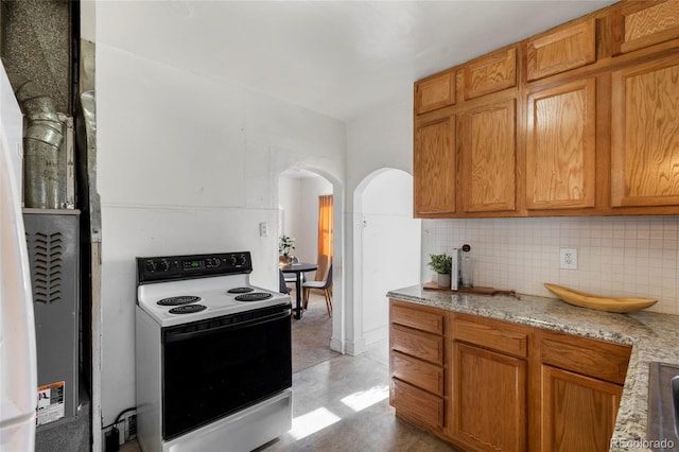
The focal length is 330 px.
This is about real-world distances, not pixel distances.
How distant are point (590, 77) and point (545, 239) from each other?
37.4 inches

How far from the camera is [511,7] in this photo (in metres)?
1.68

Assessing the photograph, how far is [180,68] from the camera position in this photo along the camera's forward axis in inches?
91.9

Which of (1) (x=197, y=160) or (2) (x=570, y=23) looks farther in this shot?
(1) (x=197, y=160)

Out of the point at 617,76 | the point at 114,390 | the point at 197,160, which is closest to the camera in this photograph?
the point at 617,76

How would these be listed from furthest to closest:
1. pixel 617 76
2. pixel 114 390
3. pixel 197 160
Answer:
pixel 197 160 → pixel 114 390 → pixel 617 76

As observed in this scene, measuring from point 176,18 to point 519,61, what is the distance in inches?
77.6

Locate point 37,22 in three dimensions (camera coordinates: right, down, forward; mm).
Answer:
(-1304, -878, 1419)

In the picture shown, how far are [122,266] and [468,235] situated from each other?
2.40m

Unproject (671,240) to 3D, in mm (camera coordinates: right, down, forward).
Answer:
(1719, 74, 1702)

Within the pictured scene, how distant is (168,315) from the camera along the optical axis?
1717mm

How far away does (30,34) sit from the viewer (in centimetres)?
140

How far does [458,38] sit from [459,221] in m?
1.25

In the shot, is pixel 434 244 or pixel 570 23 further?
pixel 434 244

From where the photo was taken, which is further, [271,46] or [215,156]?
[215,156]

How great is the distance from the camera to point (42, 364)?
45.9 inches

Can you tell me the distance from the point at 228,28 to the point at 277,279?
190cm

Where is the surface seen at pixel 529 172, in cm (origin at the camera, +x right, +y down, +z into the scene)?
(110, -31, 190)

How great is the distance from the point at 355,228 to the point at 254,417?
1942 mm

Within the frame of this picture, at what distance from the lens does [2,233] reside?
0.55 m

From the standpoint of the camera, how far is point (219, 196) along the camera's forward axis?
2537 mm

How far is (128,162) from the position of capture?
212 cm

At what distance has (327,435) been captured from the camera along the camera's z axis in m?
2.14
